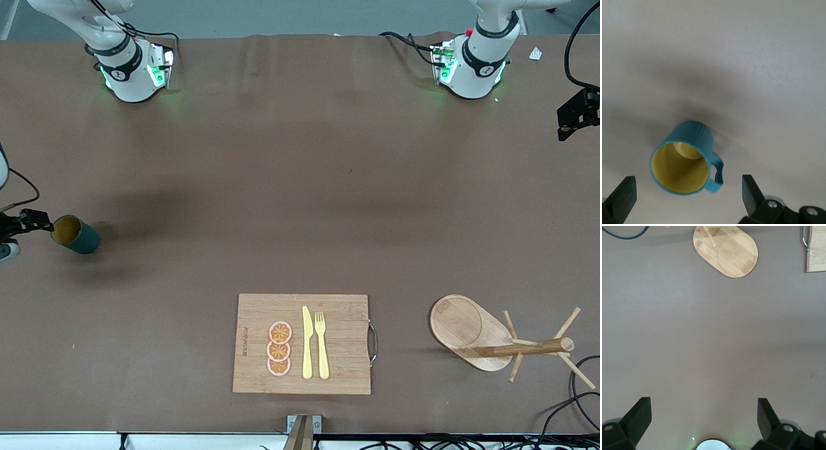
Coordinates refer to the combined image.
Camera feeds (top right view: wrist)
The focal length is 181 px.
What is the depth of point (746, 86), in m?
0.294
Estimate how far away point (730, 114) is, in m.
0.309
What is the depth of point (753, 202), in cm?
11.6
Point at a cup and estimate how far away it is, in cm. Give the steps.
Location: (683, 163)
Edge pixels: (681, 123), (689, 195)
Size in pixels = sqrt((689 - 681)**2 + (195 - 123)**2) = 72 px
Physical size ~ 11.4 cm
Depth = focal length * physical size / size in pixels = 181 * 11.4 / 72 = 28.7 cm
